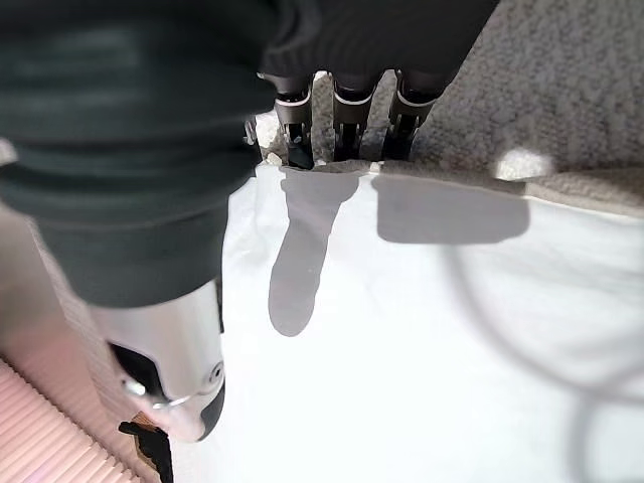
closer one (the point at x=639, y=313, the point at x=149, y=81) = point at x=149, y=81
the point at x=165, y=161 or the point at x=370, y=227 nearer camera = point at x=165, y=161
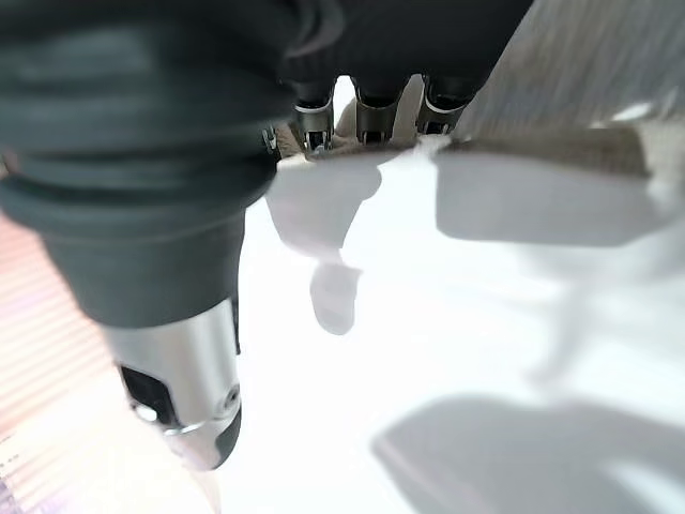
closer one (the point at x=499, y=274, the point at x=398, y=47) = point at x=398, y=47
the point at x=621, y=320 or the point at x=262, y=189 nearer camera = point at x=262, y=189
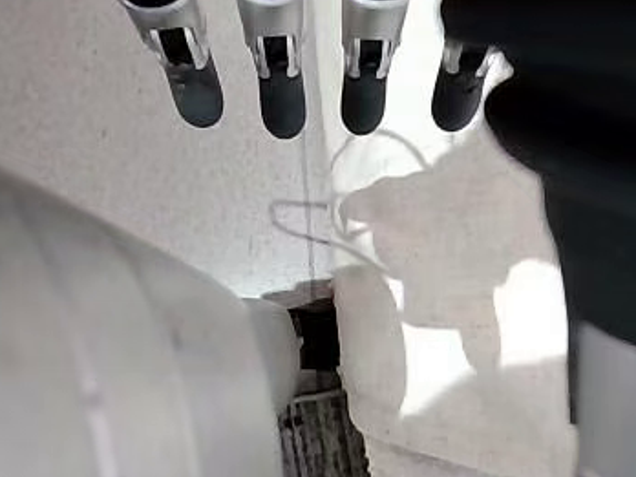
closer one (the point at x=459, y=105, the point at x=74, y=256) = point at x=74, y=256
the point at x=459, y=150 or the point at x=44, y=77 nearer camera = point at x=459, y=150
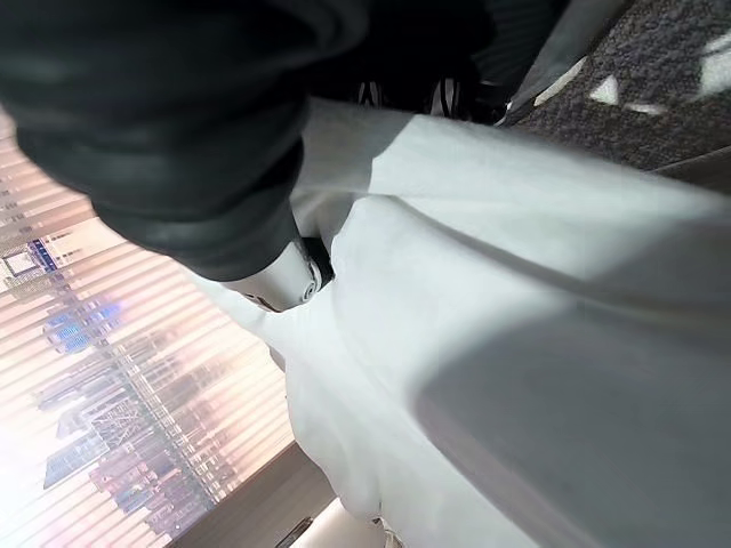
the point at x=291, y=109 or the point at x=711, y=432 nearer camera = point at x=291, y=109
